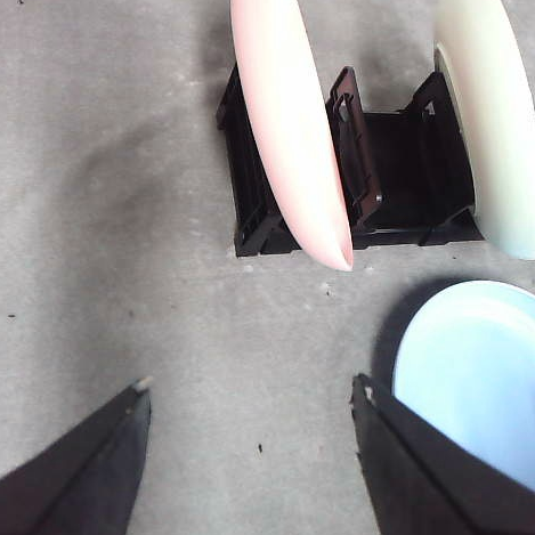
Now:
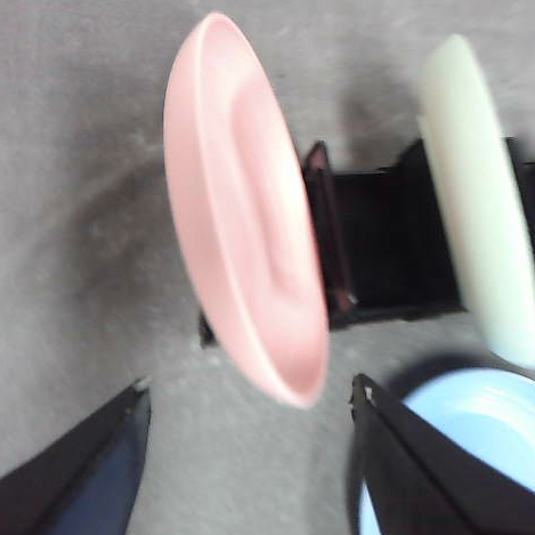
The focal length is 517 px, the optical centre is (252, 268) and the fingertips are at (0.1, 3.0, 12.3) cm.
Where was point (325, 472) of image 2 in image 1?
[347, 369]
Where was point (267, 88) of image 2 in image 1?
[301, 24]
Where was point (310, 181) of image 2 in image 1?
[335, 113]
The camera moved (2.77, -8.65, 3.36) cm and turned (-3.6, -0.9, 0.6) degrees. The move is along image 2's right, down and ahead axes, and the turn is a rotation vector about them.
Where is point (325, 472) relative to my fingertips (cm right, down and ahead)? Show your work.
Same point in image 1: (347, 369)
Lens distortion: small
With the camera's turn undone = (347, 369) rotated by (3.6, 0.9, -0.6) degrees = (355, 335)
Parallax in y = 335 - 472 = -137 px
Pixels from centre = 335 - 268 = 67 px
Depth = (focal length * move down - pixels from centre * move ahead) / parallax = (517 * (-8.65) - 67 * 3.36) / (-137) = (-4472.05 - 225.12) / (-137) = -4697.17 / (-137) = 34.3 cm
Right of the camera = (x - centre x) * depth / focal length = (325 - 252) * 34.3 / 517 = 4.8 cm
Down from the camera = (y - centre y) * depth / focal length = (472 - 268) * 34.3 / 517 = 13.5 cm
From the fingertips = (right, down, depth) - fingertips = (4.8, 13.5, 34.3) - (0.1, 3.0, 12.3) = (4.7, 10.5, 22.0) cm
Between the fingers? no
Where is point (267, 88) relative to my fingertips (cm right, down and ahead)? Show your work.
Same point in image 1: (301, 24)
Lens distortion: small
With the camera's turn undone = (301, 24) rotated by (3.6, 0.9, -0.6) degrees = (308, -18)
Parallax in y = -18 - 88 = -106 px
Pixels from centre = -18 - 268 = -286 px
Depth = (focal length * move down - pixels from centre * move ahead) / parallax = (517 * (-8.65) - (-286) * 3.36) / (-106) = (-4472.05 - (-960.96)) / (-106) = -3511.09 / (-106) = 33.1 cm
Right of the camera = (x - centre x) * depth / focal length = (267 - 252) * 33.1 / 517 = 1.0 cm
Down from the camera = (y - centre y) * depth / focal length = (88 - 268) * 33.1 / 517 = -11.5 cm
From the fingertips = (right, down, depth) - fingertips = (1.0, -11.5, 33.1) - (0.1, 3.0, 12.3) = (0.9, -14.5, 20.8) cm
Between the fingers? no
